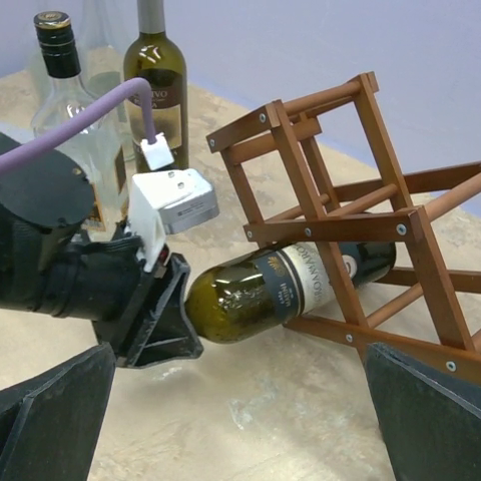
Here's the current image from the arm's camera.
If I exchange the positions of the wine bottle at (x=154, y=60) and the label at (x=299, y=288), which way does the wine bottle at (x=154, y=60) travel in this photo, right or left?
Right
If I nudge the wine bottle at (x=154, y=60) closer to the label at (x=299, y=288), which way does it travel in the photo, right or left?
Right
